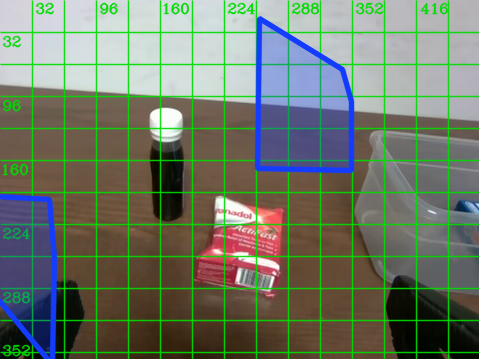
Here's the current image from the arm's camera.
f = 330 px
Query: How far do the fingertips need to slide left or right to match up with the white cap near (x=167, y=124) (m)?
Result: Left 0.052 m
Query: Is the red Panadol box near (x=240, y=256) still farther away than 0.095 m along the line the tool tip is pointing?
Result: Yep
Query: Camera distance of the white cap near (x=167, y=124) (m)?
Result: 0.287 m
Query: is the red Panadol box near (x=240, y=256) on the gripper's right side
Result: Yep
